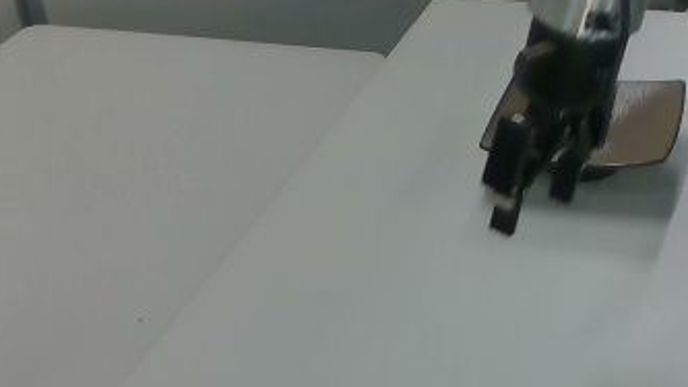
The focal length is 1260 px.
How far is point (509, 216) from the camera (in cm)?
100.0
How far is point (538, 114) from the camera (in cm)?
96.6
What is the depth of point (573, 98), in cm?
95.0
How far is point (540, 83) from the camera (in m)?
0.953
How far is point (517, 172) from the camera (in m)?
0.961
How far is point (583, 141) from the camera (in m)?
1.021
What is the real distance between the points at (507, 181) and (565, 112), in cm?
7.6
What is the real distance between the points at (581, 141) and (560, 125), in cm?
4.8
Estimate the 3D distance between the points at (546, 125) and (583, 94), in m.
0.037
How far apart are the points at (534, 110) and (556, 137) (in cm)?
2.9
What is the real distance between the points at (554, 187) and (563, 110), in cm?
11.1
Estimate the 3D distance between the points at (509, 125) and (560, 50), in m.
0.066
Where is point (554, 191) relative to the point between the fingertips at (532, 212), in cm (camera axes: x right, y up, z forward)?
2.3, 2.1, 3.0
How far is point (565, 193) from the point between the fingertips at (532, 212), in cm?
4.3
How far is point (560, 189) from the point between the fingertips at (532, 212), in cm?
4.3
